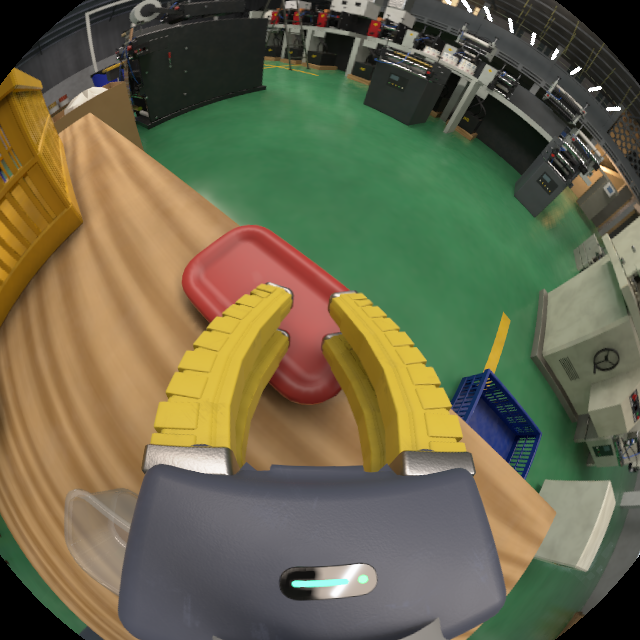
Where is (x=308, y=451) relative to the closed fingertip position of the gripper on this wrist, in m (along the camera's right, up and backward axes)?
(-0.002, -0.100, -0.019)

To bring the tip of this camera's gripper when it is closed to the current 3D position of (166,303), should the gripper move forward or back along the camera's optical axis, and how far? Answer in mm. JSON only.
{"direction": "forward", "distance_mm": 40}

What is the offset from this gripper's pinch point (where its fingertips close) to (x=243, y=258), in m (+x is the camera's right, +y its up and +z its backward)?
(-0.060, 0.056, -0.052)

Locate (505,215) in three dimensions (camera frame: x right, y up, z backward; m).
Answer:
(1.881, 1.060, -1.750)

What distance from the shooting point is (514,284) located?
4.472ft

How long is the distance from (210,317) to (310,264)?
3.65 inches

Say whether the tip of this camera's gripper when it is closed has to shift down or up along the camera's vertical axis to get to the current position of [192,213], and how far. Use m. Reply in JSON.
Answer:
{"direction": "up", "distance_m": 0.122}

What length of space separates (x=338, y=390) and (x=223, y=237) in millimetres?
167

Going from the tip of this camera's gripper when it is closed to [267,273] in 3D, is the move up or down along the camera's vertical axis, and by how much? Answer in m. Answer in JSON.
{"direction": "up", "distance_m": 0.041}

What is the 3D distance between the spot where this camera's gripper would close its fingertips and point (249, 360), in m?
0.061

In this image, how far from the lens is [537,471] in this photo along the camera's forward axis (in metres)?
0.869

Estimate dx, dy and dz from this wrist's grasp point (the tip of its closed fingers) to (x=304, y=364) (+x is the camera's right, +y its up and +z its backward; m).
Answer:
(-0.004, -0.030, -0.022)

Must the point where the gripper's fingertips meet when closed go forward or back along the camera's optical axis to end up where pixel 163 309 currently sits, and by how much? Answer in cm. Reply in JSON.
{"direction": "forward", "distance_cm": 3.7}

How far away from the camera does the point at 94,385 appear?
144 mm

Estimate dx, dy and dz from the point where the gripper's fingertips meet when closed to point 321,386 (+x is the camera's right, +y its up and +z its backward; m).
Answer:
(0.008, -0.044, -0.014)

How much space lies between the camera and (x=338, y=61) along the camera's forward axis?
302.8 cm

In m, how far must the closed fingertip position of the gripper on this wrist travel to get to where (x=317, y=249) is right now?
1.031

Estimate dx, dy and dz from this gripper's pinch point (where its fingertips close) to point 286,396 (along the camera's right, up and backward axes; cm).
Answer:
(-1.6, -5.1, -1.0)

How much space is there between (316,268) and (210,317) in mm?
95

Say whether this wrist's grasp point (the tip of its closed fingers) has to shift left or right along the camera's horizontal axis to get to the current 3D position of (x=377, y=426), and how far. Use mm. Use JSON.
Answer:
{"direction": "right", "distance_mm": 33}
